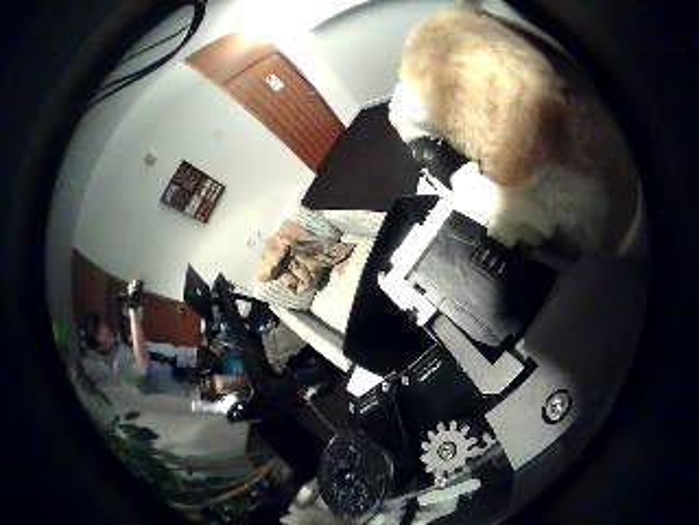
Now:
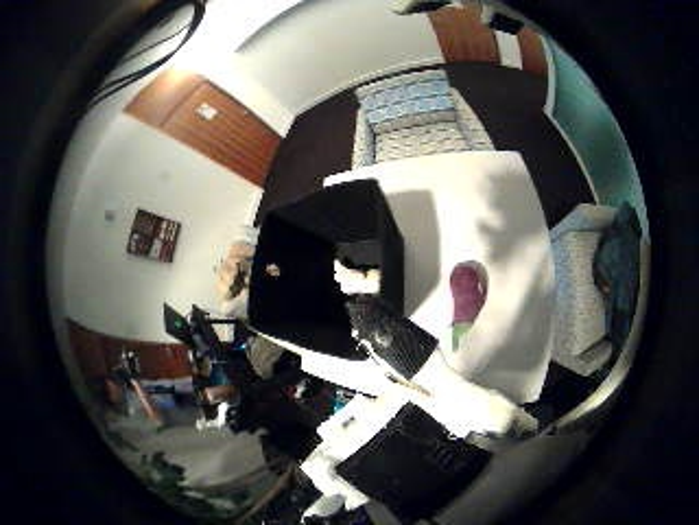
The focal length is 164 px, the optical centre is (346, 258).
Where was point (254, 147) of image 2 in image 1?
[314, 129]
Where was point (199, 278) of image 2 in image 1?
[233, 248]
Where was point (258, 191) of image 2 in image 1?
[311, 174]
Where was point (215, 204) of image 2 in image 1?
[264, 176]
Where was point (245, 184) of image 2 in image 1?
[299, 164]
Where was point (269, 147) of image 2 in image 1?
[329, 133]
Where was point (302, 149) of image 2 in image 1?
[362, 144]
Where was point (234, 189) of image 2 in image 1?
[287, 166]
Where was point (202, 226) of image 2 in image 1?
[246, 194]
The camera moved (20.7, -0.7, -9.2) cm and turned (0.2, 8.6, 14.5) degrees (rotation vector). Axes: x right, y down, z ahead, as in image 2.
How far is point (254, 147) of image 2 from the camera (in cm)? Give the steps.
In image 1: (314, 129)
Lens distortion: too large to triangulate
Depth: about 228.4 cm
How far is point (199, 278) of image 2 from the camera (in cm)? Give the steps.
In image 1: (233, 248)
Lens distortion: too large to triangulate
Depth: about 177.3 cm
